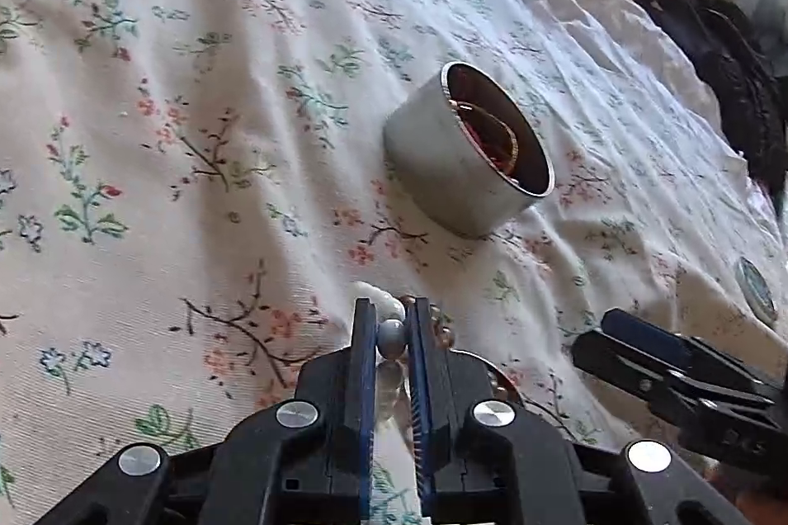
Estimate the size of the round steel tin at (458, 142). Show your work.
Physical size ≈ 8.9 cm
Endpoints: (420, 87), (510, 218)
Size in pixels = √((510 - 420)² + (218 - 87)²) = 159 px
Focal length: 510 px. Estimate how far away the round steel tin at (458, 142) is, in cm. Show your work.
Distance from the camera = focal length × physical size / size in pixels = 510 × 8.9 / 159 = 28.5 cm
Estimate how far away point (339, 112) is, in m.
0.276
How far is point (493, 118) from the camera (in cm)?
32.6
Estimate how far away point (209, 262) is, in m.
0.186
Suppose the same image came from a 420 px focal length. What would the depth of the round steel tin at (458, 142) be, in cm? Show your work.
Distance from the camera = focal length × physical size / size in pixels = 420 × 8.9 / 159 = 23.5 cm
